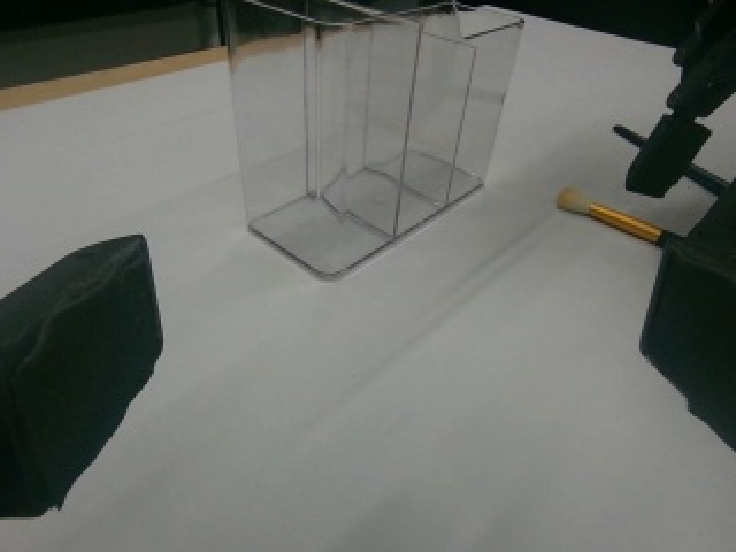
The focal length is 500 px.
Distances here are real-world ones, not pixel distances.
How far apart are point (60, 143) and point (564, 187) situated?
30.1 centimetres

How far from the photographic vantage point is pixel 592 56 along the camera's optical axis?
1.696 feet

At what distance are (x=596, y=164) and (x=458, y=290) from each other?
0.548 ft

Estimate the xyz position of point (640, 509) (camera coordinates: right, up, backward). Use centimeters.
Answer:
(8.0, -6.8, -14.5)

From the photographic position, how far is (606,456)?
0.158m

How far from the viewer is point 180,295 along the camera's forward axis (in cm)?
20.4

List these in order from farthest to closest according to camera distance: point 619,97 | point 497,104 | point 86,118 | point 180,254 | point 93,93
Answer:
point 619,97
point 93,93
point 86,118
point 497,104
point 180,254

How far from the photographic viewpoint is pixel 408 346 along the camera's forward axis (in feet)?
0.624

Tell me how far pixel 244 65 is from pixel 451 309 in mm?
125

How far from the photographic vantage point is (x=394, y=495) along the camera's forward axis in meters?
0.144

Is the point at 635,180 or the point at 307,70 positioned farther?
the point at 635,180

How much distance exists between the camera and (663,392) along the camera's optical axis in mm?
180

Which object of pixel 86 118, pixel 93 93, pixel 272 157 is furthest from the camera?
pixel 93 93

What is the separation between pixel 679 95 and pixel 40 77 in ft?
5.594

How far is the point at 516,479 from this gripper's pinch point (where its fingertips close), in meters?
0.088

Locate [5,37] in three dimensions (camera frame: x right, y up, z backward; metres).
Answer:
(-1.002, 0.658, -1.364)

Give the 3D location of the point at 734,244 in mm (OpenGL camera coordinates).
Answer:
(156, 13, -211)

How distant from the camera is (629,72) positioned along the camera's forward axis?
1.567 feet

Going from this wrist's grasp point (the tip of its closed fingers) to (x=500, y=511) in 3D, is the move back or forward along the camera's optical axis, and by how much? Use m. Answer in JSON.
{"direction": "forward", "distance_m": 0.034}

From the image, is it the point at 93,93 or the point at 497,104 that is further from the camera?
the point at 93,93

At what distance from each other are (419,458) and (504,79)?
185mm

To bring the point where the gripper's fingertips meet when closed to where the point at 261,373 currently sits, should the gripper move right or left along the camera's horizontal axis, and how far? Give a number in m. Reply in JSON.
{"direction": "left", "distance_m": 0.042}

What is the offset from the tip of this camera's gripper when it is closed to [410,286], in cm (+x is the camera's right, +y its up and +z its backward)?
(1.4, -0.9, -10.9)

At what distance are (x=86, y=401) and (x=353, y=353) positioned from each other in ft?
0.404

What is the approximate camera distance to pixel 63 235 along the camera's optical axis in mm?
229

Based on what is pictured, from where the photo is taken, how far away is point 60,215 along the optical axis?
24.2 cm

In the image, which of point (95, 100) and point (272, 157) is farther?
point (95, 100)
